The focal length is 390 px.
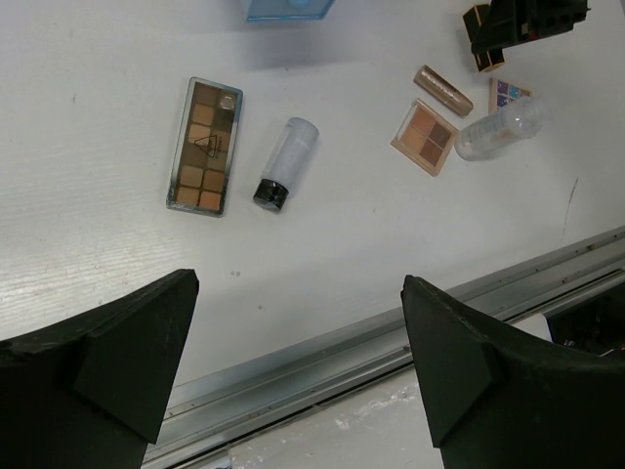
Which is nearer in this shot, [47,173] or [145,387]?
[145,387]

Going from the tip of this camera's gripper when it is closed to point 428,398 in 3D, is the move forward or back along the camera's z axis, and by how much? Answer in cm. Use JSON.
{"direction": "back", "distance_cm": 3.4}

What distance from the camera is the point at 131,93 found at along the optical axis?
35.3cm

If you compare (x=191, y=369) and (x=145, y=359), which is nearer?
(x=145, y=359)

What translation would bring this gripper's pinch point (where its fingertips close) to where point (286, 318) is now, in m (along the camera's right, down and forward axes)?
(-0.020, 0.062, 0.230)

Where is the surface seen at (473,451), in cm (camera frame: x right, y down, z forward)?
(3.6, 4.8, 8.5)

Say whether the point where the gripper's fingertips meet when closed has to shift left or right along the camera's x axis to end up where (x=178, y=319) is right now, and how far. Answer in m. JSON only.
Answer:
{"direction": "left", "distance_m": 0.040}

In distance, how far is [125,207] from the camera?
1.120ft

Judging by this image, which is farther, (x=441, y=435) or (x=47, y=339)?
(x=441, y=435)

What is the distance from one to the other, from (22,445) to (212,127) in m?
0.339

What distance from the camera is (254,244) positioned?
37.6 cm

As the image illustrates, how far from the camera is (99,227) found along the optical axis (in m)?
0.333

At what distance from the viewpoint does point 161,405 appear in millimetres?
119

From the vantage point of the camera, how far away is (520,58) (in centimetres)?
52.5

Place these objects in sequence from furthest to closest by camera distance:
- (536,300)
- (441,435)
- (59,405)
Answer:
(536,300)
(441,435)
(59,405)

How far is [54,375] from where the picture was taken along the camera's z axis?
0.226ft

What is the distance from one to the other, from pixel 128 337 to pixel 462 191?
0.443m

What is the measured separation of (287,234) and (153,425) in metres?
0.282

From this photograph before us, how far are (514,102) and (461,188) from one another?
0.112m

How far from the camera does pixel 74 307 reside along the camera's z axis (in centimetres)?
32.0

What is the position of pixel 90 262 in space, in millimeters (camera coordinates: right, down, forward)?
(-191, 21, 328)

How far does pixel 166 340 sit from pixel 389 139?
1.232 feet

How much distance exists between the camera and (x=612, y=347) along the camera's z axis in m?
0.489

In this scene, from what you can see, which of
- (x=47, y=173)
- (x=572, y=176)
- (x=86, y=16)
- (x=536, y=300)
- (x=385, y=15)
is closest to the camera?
(x=47, y=173)

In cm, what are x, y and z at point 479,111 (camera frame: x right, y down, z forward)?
(21.4, -16.2, 48.9)

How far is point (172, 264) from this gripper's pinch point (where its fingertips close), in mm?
234

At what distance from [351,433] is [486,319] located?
13.13 inches
